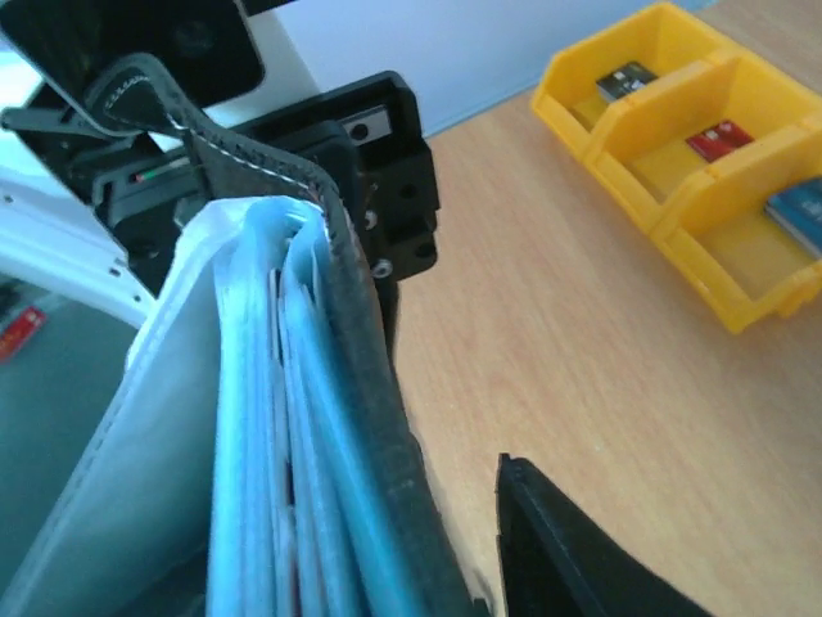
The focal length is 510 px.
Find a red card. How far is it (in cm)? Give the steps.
Position in the image: (723, 138)
Endpoints: (697, 151), (741, 129)
Size in pixels = √((741 - 697)² + (151 - 129)²) = 49 px
Actual size ≈ 5.2 cm
Depth = focal length × actual size / size in pixels = 510 × 5.2 / 49 = 54.1 cm
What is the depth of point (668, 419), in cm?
42.6
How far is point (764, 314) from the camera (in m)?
0.41
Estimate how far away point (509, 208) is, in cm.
58.9
